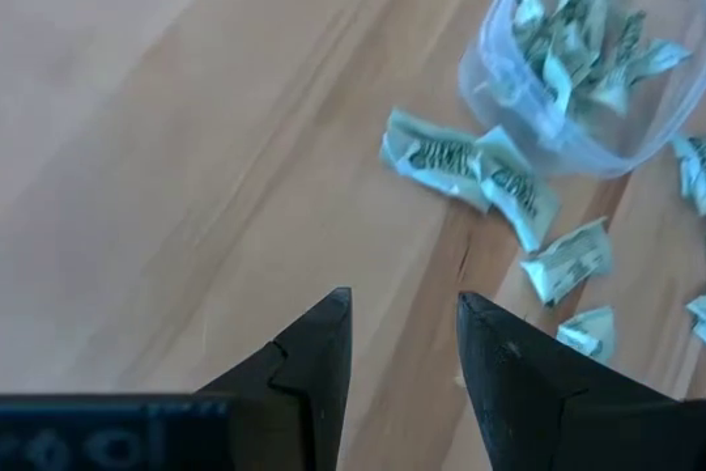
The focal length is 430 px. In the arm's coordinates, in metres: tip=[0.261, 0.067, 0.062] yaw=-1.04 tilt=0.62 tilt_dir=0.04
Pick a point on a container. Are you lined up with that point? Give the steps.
Container: at (696, 24)
Spot straight below the gripper: (344, 316)
Error right in the picture ≈ 0.227 m
Error up in the picture ≈ 0.182 m
Picture right, in the arm's axes = (cos(yaw), sin(yaw)) = (cos(-1.04), sin(-1.04)) = (0.506, -0.862)
Picture up, in the arm's axes = (-sin(yaw), cos(yaw)) = (0.862, 0.506)
Move = error right · picture right + error up · picture up = 0.227 · (0.506, -0.862) + 0.182 · (0.862, 0.506) = (0.272, -0.104) m
New position = tip + move = (0.261, 0.067) + (0.272, -0.104) = (0.533, -0.037) m
Length of the move = √(0.272² + (-0.104)²) = 0.291 m
Lined up (within 0.02 m)? 0.291 ≥ 0.02, so no
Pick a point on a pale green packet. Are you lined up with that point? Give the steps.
Pale green packet: at (428, 151)
Spot straight below the gripper: (344, 316)
Error right in the picture ≈ 0.035 m
Error up in the picture ≈ 0.072 m
Picture right, in the arm's axes = (cos(yaw), sin(yaw)) = (cos(-1.04), sin(-1.04)) = (0.506, -0.862)
Picture up, in the arm's axes = (-sin(yaw), cos(yaw)) = (0.862, 0.506)
Move = error right · picture right + error up · picture up = 0.035 · (0.506, -0.862) + 0.072 · (0.862, 0.506) = (0.080, 0.006) m
New position = tip + move = (0.261, 0.067) + (0.080, 0.006) = (0.341, 0.073) m
Length of the move = √(0.080² + 0.006²) = 0.080 m
Lined up (within 0.02 m)? 0.080 ≥ 0.02, so no
